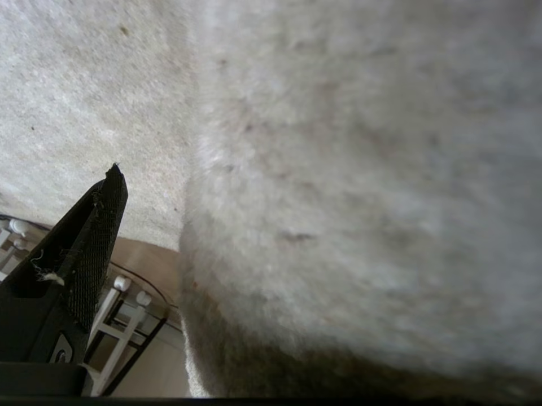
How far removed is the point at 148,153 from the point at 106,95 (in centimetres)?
6.2

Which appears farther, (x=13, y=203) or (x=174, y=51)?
(x=13, y=203)

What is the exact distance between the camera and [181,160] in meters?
0.286

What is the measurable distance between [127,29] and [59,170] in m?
0.320

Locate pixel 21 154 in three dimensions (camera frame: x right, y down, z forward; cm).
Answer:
(-31.9, -6.3, 43.8)

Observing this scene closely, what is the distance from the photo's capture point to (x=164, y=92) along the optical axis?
219 millimetres

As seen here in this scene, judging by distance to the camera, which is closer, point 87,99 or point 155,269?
point 87,99

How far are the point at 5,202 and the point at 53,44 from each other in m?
0.786

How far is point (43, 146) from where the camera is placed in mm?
381

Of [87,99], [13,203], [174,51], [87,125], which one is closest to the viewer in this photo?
[174,51]

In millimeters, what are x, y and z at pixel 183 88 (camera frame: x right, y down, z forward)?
(-51, -66, 210)

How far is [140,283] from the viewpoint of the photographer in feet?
3.770

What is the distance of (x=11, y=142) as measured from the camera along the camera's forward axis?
1.360ft

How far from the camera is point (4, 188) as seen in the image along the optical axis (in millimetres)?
678

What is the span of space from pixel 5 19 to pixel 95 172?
193 mm

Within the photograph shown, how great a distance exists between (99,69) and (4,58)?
0.316 ft

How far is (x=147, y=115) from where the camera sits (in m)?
0.247

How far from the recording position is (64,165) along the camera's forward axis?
1.346 feet

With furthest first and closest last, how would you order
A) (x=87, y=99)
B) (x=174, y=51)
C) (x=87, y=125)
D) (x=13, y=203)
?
1. (x=13, y=203)
2. (x=87, y=125)
3. (x=87, y=99)
4. (x=174, y=51)

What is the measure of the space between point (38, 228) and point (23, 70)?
930mm

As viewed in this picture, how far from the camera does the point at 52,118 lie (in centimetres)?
31.2

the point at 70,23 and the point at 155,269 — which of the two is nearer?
the point at 70,23

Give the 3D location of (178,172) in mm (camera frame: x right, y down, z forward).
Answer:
(-80, -26, 307)
